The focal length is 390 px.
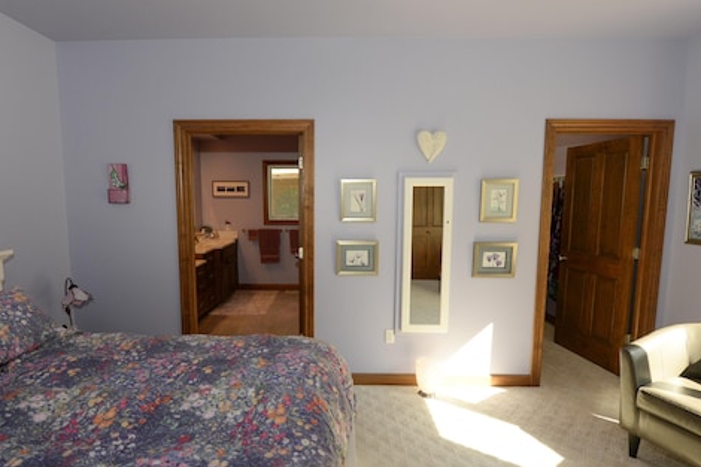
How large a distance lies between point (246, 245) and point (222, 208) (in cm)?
70

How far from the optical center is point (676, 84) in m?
3.17

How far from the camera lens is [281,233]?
20.2ft

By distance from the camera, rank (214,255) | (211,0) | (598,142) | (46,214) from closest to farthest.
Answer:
(211,0)
(46,214)
(598,142)
(214,255)

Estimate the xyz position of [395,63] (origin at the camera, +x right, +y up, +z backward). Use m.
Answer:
(0.34, 1.31, -3.07)

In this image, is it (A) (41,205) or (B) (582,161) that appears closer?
(A) (41,205)

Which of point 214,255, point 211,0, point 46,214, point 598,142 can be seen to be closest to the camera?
point 211,0

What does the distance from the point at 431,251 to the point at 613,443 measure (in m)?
1.70

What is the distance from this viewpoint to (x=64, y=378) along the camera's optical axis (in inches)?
64.4

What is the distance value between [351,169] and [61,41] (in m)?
2.47

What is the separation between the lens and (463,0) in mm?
2505

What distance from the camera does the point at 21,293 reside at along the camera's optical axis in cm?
207

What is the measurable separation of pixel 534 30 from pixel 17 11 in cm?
355

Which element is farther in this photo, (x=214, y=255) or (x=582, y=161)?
(x=214, y=255)

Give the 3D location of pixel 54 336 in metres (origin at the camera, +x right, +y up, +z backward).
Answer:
(-1.63, -0.57, -2.05)

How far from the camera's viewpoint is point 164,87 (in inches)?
119

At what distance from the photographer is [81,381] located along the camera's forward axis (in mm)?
1618

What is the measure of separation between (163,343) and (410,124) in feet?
7.62

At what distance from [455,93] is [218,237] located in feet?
13.2

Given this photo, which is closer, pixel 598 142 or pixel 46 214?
pixel 46 214

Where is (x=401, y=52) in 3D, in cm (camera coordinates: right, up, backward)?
(38, 138, -306)

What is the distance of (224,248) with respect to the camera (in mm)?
5367

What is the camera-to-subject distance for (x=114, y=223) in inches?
123
